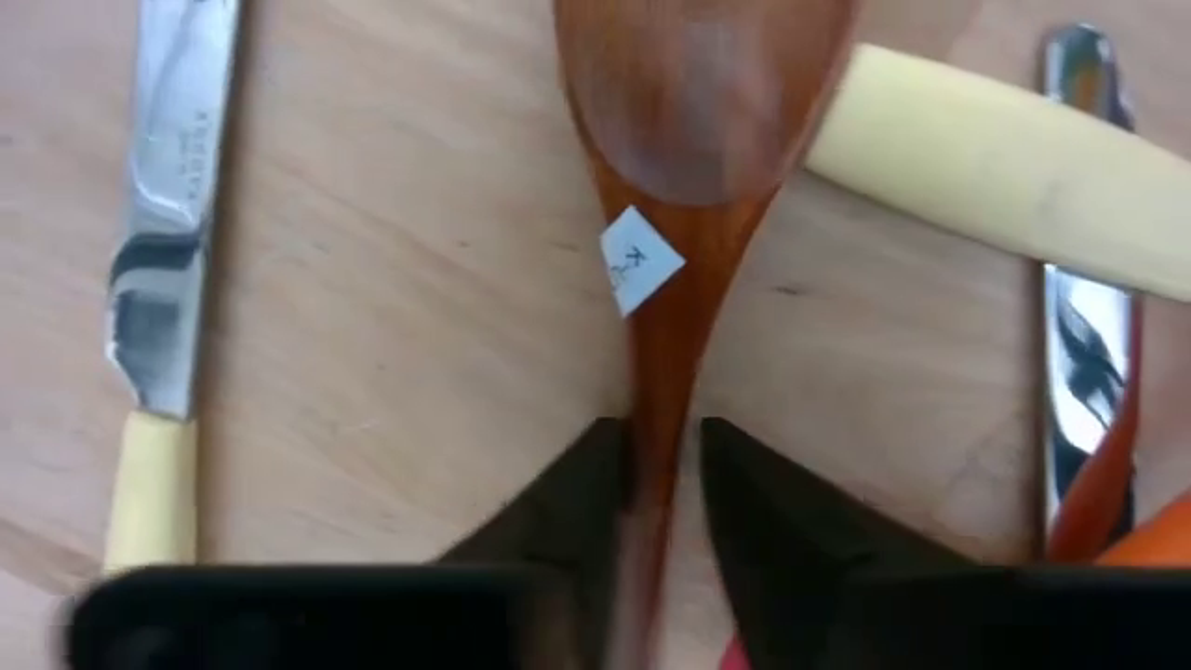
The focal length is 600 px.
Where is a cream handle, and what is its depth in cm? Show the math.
Position in the image: (987, 170)
Edge pixels: (993, 245), (1044, 99)
Span in the image = sqrt((1044 - 993)^2 + (245 - 99)^2) = 155 px
True span ≈ 1.7 cm
Depth = focal length * true span / span in the image = 600 * 1.7 / 155 = 6.6 cm
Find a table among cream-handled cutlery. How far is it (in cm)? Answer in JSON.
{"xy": [373, 373], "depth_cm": 8.4}
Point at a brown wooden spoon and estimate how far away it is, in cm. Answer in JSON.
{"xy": [693, 112], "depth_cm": 7.9}
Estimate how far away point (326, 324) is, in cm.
8.2
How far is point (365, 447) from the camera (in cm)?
8.8
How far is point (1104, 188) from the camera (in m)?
0.068
